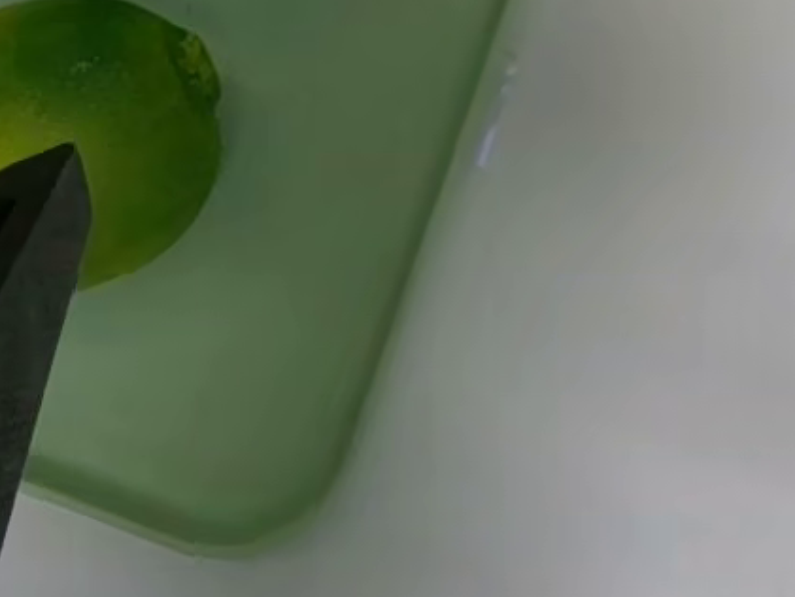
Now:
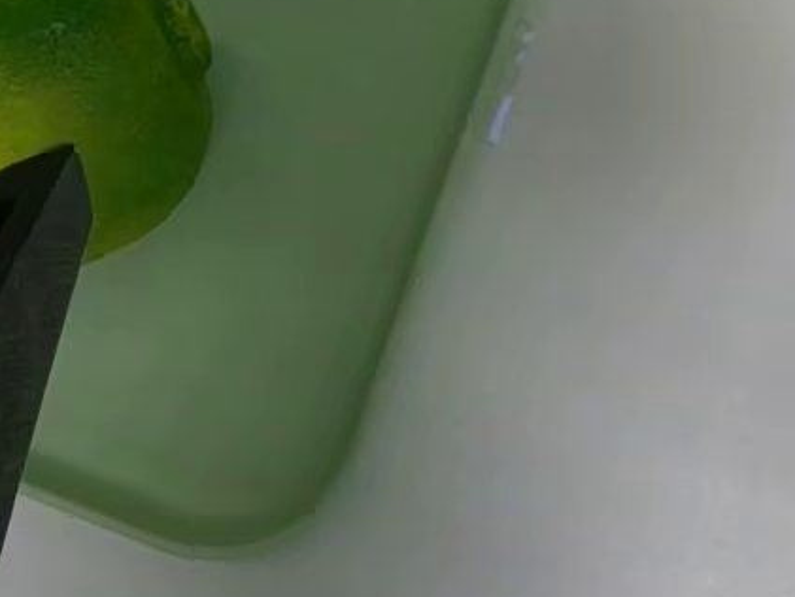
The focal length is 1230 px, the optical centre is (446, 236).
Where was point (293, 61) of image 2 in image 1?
[294, 96]
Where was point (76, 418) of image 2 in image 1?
[87, 425]
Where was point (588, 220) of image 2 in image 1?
[568, 241]
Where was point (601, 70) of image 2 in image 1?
[579, 103]
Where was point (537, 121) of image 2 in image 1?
[520, 150]
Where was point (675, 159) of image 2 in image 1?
[647, 184]
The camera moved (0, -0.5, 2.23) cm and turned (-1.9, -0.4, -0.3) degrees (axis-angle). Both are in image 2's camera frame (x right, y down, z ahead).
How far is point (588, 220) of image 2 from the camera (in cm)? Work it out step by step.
In image 1: (568, 241)
Lens distortion: small
Without the rotation = (568, 241) rotated by (1.9, 0.4, 0.3) degrees = (577, 201)
Shift in y = 201 - 220 = -19 px
Pixels from centre = 201 - 236 = -35 px
Depth = (focal length · move down - pixels from centre · move ahead) / shift = (1230 · (-0.5) - (-35) · 2.23) / (-19) = (-615 - (-78.05)) / (-19) = -536.95 / (-19) = 28.3 cm
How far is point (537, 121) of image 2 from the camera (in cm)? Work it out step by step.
In image 1: (520, 150)
Lens distortion: small
Without the rotation = (520, 150) rotated by (1.9, 0.4, 0.3) degrees = (529, 109)
Shift in y = 109 - 121 = -12 px
Pixels from centre = 109 - 236 = -127 px
Depth = (focal length · move down - pixels from centre · move ahead) / shift = (1230 · (-0.5) - (-127) · 2.23) / (-12) = (-615 - (-283.21)) / (-12) = -331.79 / (-12) = 27.6 cm
